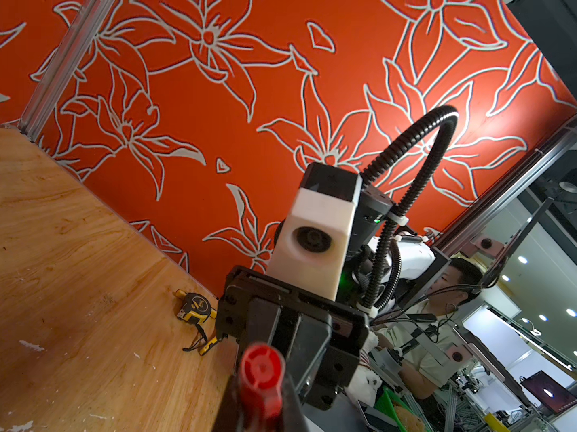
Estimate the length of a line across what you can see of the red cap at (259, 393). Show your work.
Real size ~ 1.1 cm
Opposite edges: (239, 392), (281, 396)
Apparent size = sqrt((281 - 239)**2 + (396 - 392)**2) = 42 px
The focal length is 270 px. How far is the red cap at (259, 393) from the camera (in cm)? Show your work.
Depth = focal length * real size / apparent size = 270 * 1.1 / 42 = 7.1 cm
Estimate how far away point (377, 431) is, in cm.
76.9
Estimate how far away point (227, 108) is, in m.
0.69
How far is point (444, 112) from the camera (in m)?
0.17
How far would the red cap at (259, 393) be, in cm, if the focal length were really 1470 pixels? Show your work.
Depth = focal length * real size / apparent size = 1470 * 1.1 / 42 = 38.5 cm
